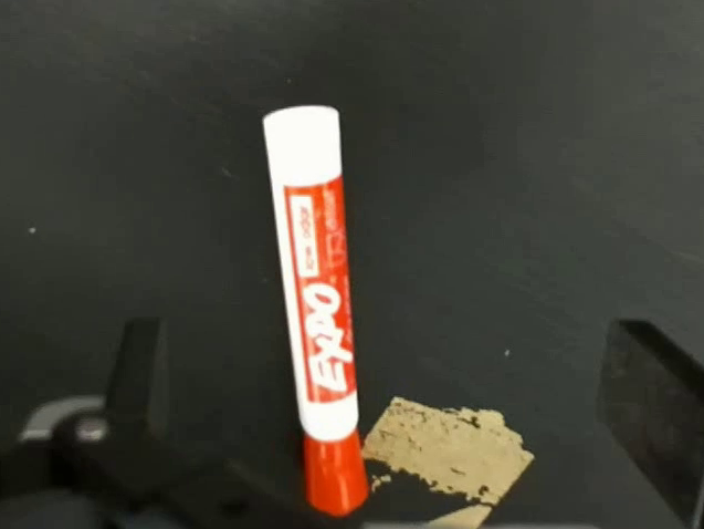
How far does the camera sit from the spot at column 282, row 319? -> about 24.0 centimetres
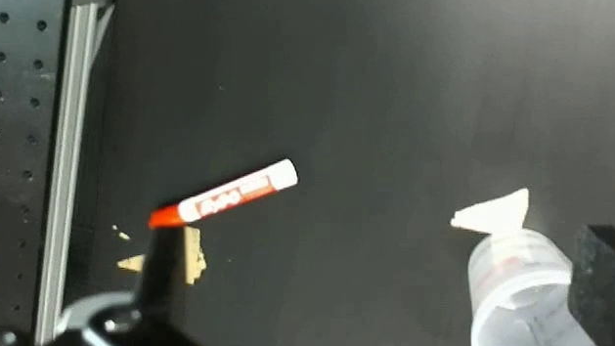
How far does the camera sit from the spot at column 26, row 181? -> about 47.5 centimetres
